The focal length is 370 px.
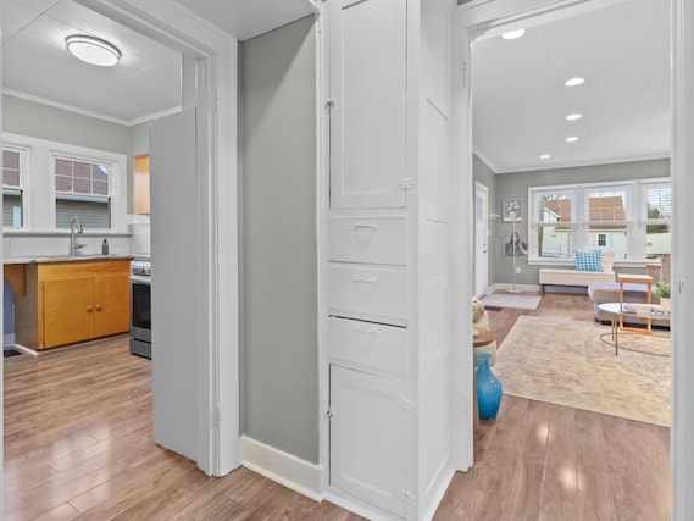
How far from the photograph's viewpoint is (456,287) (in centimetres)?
183

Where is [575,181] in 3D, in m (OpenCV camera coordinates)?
(4.76, -1.66, 7.91)

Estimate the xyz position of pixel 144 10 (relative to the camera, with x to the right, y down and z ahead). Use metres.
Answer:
(-0.78, -0.96, 1.43)

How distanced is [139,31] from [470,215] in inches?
64.9

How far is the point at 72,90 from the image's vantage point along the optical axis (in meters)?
3.72

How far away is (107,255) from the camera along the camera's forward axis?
433 centimetres

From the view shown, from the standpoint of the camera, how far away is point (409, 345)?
1.43 metres

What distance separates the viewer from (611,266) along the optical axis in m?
7.42

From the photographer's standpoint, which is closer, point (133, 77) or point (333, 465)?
point (333, 465)

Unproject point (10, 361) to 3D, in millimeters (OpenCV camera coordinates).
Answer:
(-3069, 921, 3347)

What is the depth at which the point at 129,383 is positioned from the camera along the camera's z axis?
2.88 meters

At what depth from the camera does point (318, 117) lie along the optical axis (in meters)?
1.62

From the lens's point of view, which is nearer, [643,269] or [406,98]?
[406,98]

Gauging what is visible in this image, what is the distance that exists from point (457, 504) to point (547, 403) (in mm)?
1365

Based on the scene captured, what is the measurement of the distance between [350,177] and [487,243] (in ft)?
23.0

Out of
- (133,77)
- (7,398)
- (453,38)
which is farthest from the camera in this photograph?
(133,77)

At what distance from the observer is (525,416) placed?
2.43m

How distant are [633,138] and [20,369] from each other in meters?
8.50

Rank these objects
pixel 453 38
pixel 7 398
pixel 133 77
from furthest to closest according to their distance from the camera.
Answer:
pixel 133 77
pixel 7 398
pixel 453 38

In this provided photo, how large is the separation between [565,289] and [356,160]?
7.74 metres

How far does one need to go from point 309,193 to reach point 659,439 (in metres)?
2.38

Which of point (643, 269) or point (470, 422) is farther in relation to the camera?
point (643, 269)

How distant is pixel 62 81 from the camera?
349cm
